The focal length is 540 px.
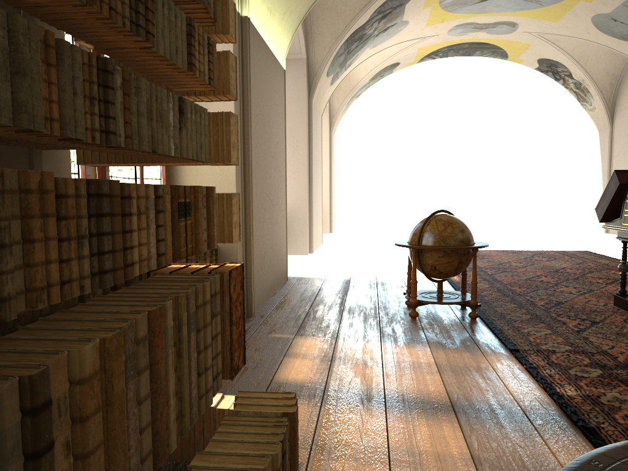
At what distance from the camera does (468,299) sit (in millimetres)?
7320

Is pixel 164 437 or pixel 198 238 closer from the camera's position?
pixel 164 437

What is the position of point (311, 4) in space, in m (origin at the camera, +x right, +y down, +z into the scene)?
(-0.04, -4.56, 10.25)

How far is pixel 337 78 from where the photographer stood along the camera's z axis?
681 inches

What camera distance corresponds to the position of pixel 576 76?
2130 centimetres

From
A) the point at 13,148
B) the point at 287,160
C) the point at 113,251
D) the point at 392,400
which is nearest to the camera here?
the point at 113,251

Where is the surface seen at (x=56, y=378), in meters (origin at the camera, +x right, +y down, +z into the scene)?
(-0.63, 0.32, 1.34)

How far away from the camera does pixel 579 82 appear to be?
70.9 feet

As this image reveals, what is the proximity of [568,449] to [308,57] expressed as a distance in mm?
12792

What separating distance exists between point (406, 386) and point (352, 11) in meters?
11.4

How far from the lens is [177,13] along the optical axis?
6.92 ft

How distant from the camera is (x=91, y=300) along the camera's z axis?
2.10 metres

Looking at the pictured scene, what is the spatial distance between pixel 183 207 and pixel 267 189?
6.34 metres

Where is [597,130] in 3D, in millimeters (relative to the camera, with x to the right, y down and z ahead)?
(11844, -4857, 22755)

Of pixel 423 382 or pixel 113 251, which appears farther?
pixel 423 382

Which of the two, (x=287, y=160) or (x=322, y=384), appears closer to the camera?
(x=322, y=384)

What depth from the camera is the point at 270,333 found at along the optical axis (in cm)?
653

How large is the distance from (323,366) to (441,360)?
120 centimetres

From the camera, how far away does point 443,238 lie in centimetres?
712

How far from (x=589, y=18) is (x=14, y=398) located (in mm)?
19368

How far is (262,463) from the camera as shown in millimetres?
2242

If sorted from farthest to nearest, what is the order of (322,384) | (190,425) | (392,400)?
(322,384), (392,400), (190,425)

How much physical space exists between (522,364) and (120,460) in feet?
14.9
